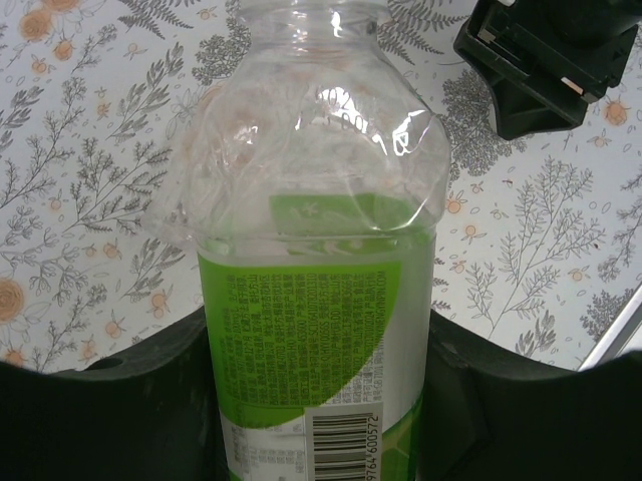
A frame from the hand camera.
Tell me how far into the scene point column 492, row 303 sits, measured from the camera. [millimeters] Answer in JSON.
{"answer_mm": 331}
How far off is the black block at pixel column 547, row 55 from whoever took this picture? [millimeters] Answer in JSON.
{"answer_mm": 231}
Give an estimate of the distance between the green label at pixel column 301, row 330 and the black block at pixel column 547, row 55. [millimeters] Answer in JSON.
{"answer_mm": 244}
between point column 608, row 233 and point column 307, row 272 which is further from camera
Answer in JSON.
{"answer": "point column 608, row 233"}
